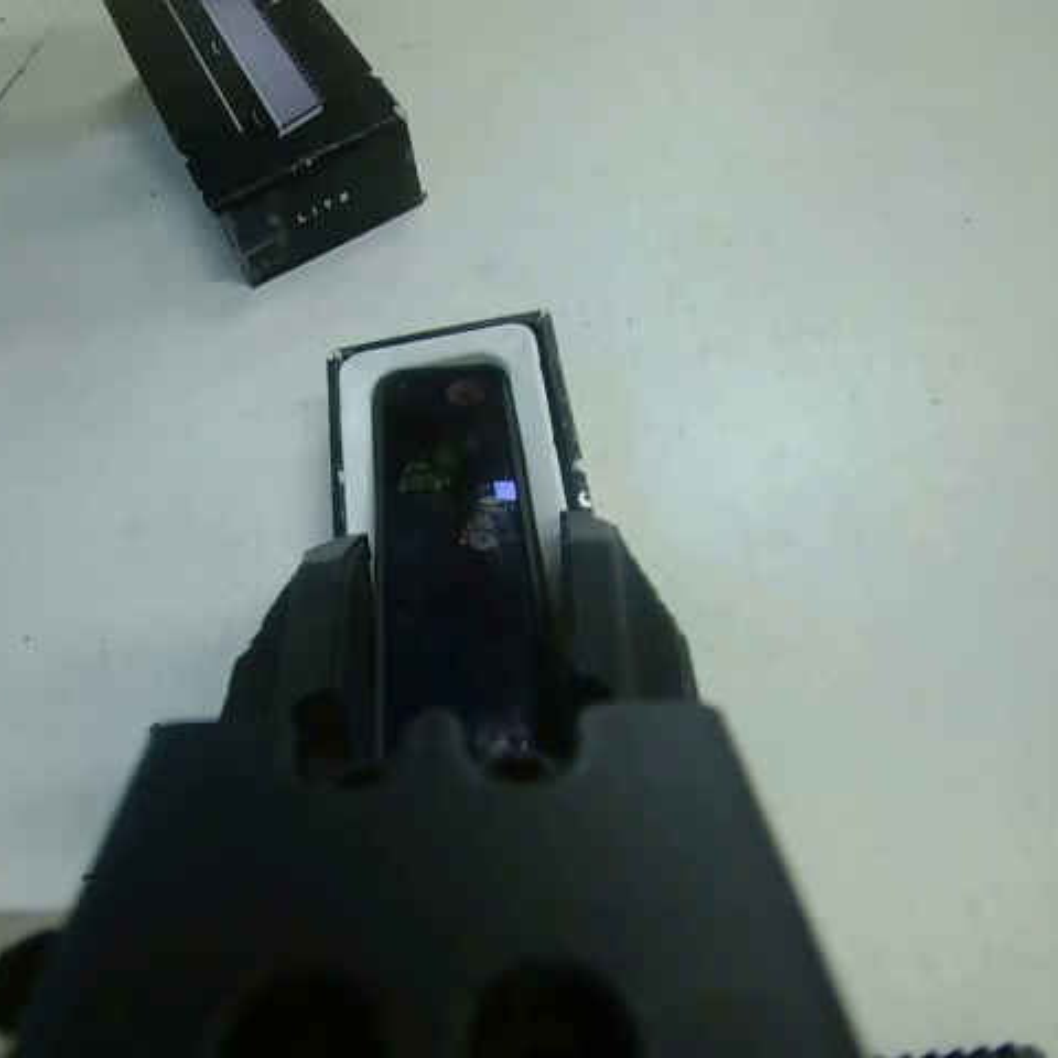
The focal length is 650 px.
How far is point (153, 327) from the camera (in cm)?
17.8
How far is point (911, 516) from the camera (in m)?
0.13
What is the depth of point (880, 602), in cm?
12.8
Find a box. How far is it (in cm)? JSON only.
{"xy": [287, 131], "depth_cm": 16.2}
